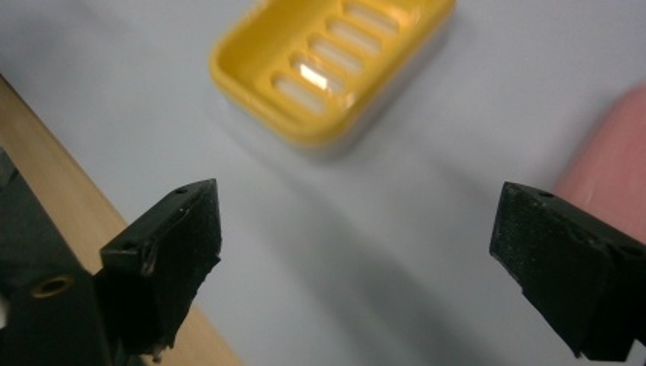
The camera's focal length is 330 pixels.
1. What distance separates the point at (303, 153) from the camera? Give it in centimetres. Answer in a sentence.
Relative to the camera, the point at (303, 153) sits at a depth of 19.4 cm.
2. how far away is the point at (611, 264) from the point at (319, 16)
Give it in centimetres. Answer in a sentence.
The point at (319, 16) and the point at (611, 264) are 20.2 cm apart.
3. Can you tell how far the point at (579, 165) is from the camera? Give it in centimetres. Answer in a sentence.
Relative to the camera, the point at (579, 165) sits at a depth of 16.3 cm.
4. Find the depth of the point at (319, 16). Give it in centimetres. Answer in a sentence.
Relative to the camera, the point at (319, 16) sits at a depth of 21.1 cm.
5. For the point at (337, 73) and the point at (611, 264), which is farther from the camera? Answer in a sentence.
Of the point at (337, 73) and the point at (611, 264), the more remote from the camera is the point at (337, 73).
